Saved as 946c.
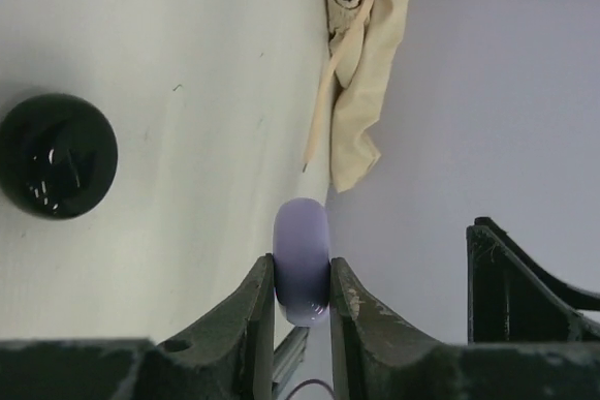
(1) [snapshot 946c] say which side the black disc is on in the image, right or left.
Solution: left
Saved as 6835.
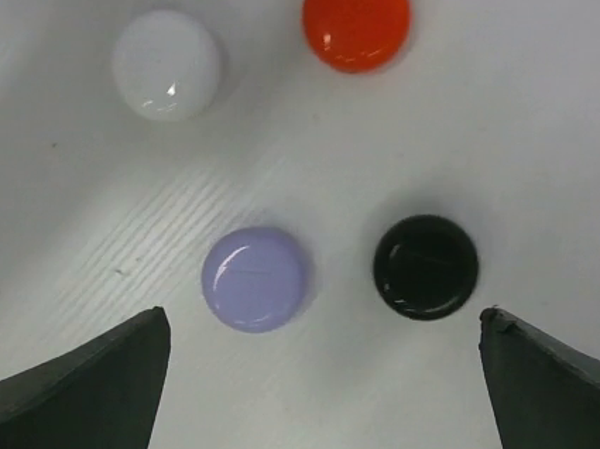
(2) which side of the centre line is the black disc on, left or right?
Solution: right
